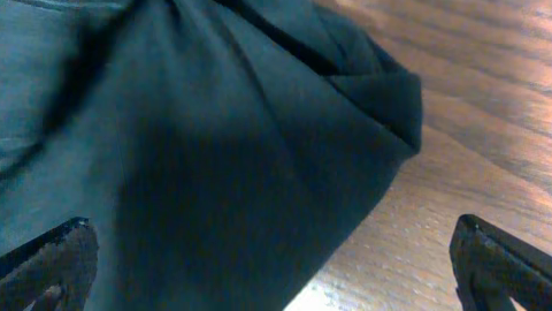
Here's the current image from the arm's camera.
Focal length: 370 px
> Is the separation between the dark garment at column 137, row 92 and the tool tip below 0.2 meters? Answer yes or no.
Yes.
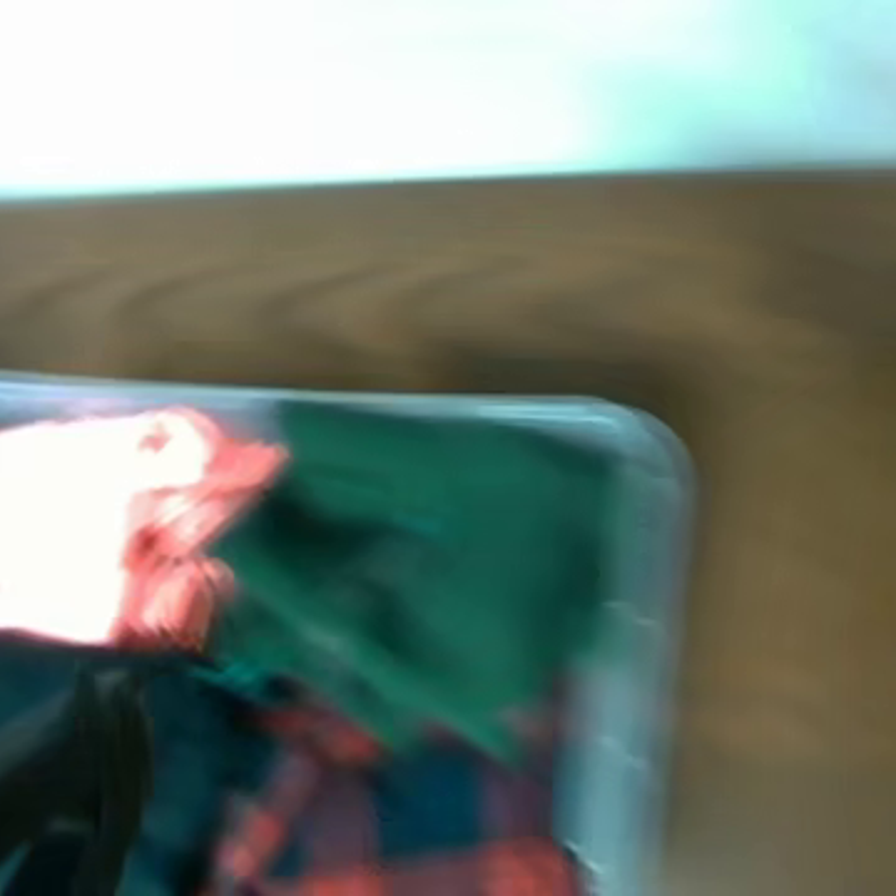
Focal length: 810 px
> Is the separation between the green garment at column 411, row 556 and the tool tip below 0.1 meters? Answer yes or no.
No.
